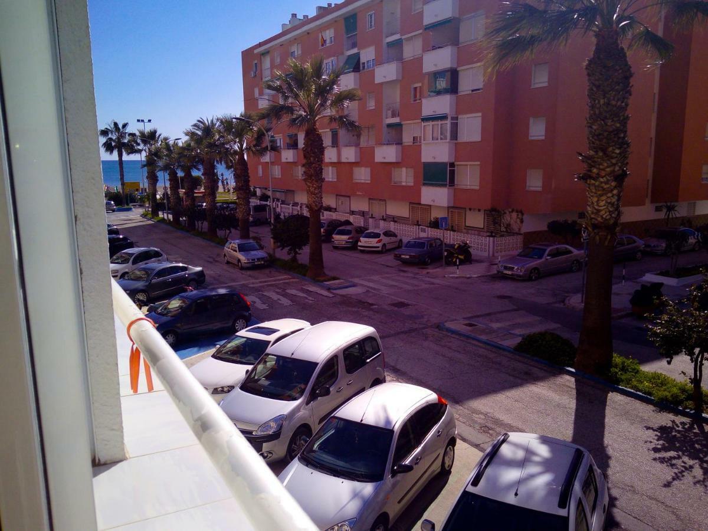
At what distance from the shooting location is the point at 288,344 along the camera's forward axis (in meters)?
10.5

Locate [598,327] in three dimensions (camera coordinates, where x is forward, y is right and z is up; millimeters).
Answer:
(12562, 5610, -1414)

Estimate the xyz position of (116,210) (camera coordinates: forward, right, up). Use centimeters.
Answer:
(6744, -2925, 672)

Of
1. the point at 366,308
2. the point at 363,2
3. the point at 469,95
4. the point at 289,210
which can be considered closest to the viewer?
the point at 366,308

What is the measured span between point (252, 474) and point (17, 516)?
1.66 feet

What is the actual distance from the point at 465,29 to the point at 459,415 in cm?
2517

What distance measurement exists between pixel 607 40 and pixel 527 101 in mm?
16981

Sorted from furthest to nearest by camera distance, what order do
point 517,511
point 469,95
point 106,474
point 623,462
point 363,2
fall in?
point 363,2 → point 469,95 → point 623,462 → point 517,511 → point 106,474

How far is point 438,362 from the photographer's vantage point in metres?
13.9

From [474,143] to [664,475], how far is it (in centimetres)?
2356

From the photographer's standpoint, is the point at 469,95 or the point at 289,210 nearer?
the point at 469,95

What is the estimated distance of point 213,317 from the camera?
16125 millimetres

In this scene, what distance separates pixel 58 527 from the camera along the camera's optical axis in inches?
41.1

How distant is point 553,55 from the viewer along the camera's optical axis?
87.6ft

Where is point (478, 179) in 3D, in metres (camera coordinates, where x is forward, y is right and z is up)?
(30.02, 6.81, 4.74)

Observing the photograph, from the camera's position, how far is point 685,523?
24.3ft

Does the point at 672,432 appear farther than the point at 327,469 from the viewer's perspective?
Yes

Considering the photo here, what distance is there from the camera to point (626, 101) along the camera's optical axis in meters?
12.0

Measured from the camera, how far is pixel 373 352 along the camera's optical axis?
11.1 meters

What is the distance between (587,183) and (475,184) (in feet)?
59.5

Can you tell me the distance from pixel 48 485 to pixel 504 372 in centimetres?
1306

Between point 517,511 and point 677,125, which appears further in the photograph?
point 677,125

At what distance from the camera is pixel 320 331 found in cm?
1098
